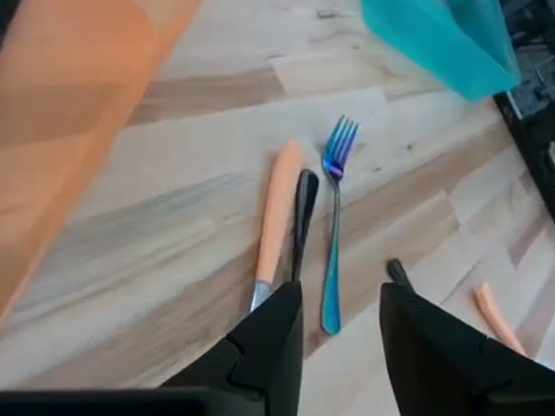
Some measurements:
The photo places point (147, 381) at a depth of 21.8 cm.
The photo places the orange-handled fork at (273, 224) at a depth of 29.6 cm.
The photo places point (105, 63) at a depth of 26.7 cm.
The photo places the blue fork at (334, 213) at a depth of 34.9 cm.
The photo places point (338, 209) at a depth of 35.1 cm.
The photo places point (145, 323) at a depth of 22.8 cm.
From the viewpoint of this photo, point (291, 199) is 31.5 cm away.
